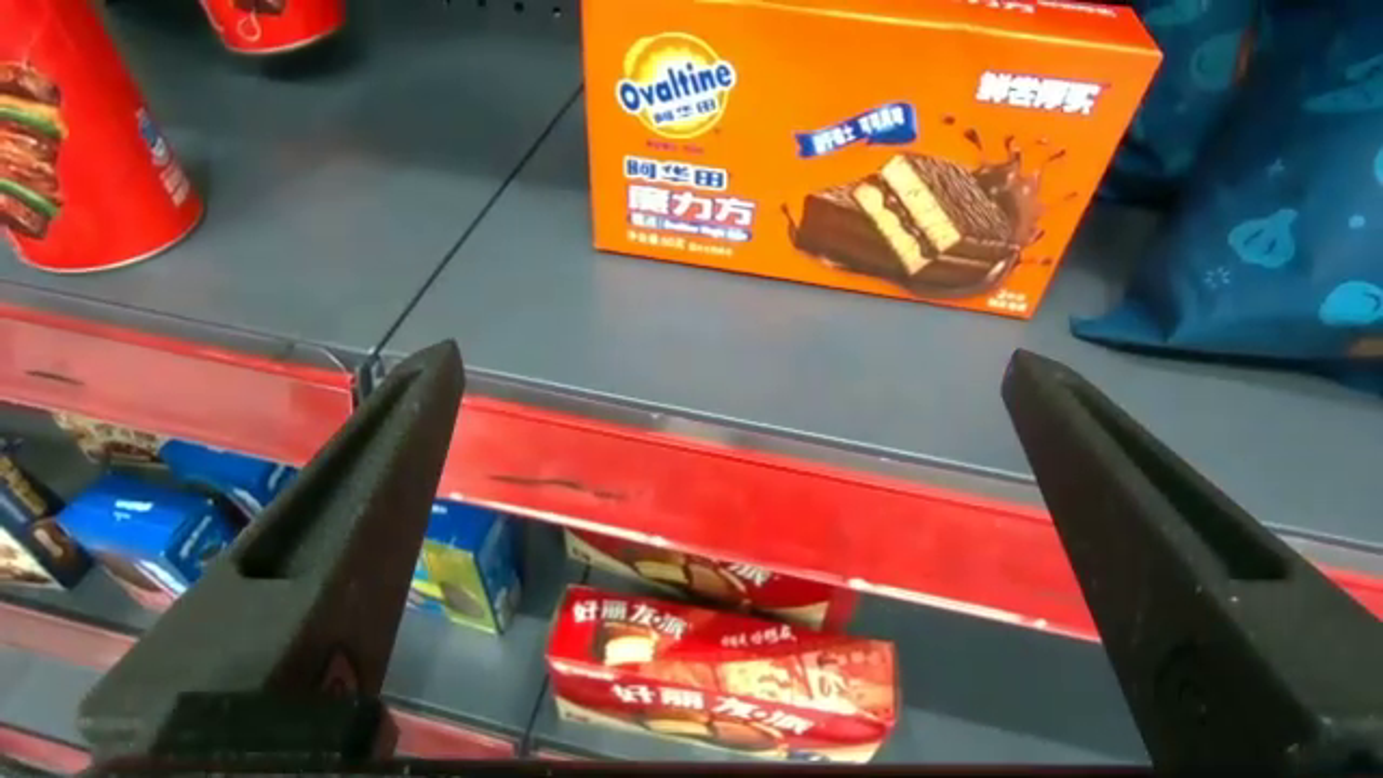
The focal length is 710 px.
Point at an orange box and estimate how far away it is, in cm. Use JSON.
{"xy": [867, 150], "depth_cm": 24.3}
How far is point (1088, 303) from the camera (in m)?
0.290
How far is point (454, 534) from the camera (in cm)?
51.2
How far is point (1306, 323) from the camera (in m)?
0.234
